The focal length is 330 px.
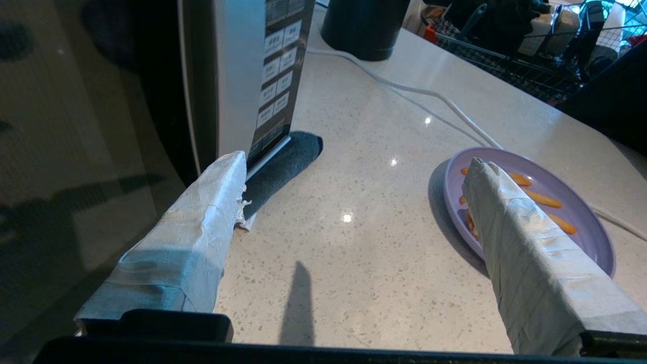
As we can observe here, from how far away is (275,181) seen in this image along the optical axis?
0.325 meters

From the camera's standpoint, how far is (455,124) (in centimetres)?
50.3

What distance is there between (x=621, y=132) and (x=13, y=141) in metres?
0.841

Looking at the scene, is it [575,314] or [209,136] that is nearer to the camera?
[575,314]

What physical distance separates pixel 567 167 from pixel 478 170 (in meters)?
0.501

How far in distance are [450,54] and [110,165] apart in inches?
26.65

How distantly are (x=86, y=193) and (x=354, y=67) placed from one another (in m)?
0.467

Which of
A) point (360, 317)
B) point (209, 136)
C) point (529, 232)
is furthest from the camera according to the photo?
point (360, 317)

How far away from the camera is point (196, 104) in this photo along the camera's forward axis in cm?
17.0

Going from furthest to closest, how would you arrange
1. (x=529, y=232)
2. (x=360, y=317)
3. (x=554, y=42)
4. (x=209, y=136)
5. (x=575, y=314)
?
(x=554, y=42), (x=360, y=317), (x=209, y=136), (x=529, y=232), (x=575, y=314)

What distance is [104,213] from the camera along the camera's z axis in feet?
0.541

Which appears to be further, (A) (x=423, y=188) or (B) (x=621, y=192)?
(B) (x=621, y=192)

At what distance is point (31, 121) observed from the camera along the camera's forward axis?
4.45 inches

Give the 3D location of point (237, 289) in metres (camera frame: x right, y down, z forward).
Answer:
(-0.073, 0.087, 0.267)

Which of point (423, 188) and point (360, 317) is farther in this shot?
point (423, 188)

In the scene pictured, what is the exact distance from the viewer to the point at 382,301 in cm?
28.6

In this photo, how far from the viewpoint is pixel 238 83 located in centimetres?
15.8

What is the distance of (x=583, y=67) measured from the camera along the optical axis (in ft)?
3.313

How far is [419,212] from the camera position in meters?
0.367

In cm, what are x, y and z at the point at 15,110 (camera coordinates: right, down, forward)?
(-10.3, -2.4, 10.7)

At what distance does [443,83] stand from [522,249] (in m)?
0.550

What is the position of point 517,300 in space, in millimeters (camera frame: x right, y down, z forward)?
(52, 32, 87)

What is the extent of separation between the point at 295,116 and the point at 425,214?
203mm
